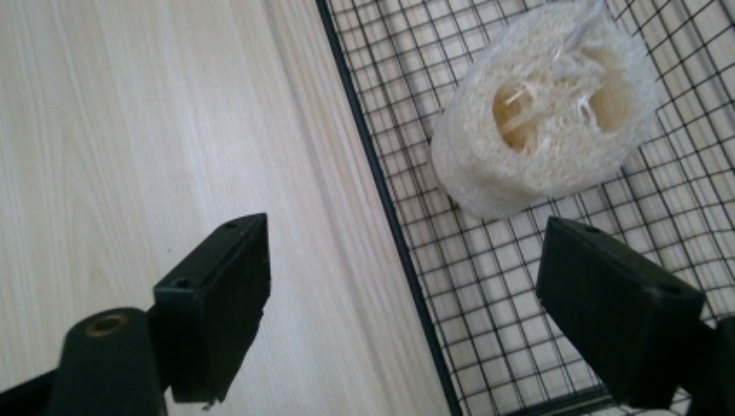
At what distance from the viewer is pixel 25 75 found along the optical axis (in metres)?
0.234

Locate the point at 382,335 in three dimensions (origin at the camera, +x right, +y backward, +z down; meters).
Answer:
(0.008, -0.197, 0.067)

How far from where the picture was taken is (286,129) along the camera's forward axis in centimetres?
21.5

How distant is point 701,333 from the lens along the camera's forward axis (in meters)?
0.063

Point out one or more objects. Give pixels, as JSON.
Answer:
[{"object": "black wire basket", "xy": [484, 286]}]

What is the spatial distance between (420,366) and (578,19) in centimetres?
16.5

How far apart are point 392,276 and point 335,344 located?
47 mm

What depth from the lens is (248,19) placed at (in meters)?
0.225

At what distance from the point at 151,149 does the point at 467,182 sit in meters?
0.181

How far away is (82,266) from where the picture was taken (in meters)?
0.215

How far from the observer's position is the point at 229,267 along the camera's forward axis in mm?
75

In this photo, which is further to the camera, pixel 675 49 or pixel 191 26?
pixel 191 26

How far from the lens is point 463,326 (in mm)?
193

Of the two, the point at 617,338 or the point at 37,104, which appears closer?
the point at 617,338

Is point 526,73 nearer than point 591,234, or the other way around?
point 591,234

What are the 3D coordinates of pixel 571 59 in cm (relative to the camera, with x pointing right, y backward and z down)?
(6.6, -12.0, -4.8)

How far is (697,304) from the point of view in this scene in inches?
2.42

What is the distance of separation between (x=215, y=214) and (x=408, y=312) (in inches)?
4.70
